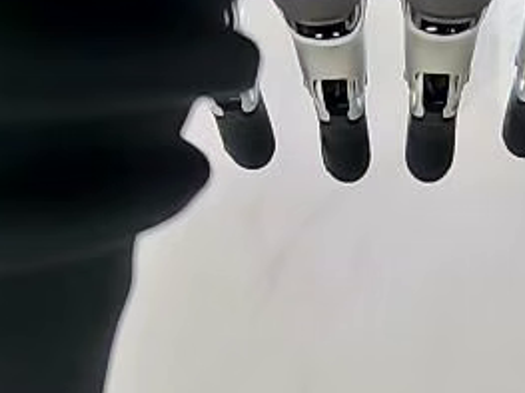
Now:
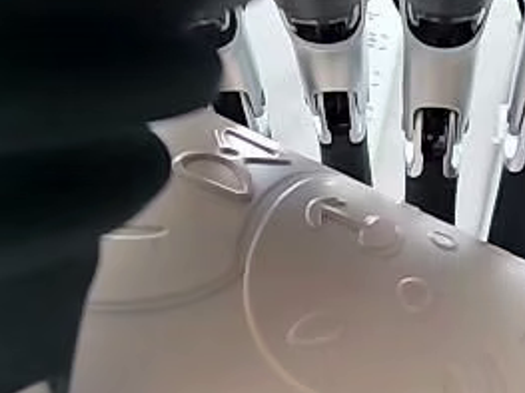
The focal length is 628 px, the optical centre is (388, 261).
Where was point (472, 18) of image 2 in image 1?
on the gripper
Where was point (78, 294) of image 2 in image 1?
on the gripper
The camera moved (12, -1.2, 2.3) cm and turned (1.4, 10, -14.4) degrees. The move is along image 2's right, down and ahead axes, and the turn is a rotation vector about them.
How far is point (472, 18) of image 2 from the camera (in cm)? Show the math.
Match in image 1: it moves with the camera, so can't triangulate
Depth by eye: about 11.6 cm
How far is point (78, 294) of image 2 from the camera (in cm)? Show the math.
Match in image 1: it moves with the camera, so can't triangulate
Depth by eye: about 5.8 cm
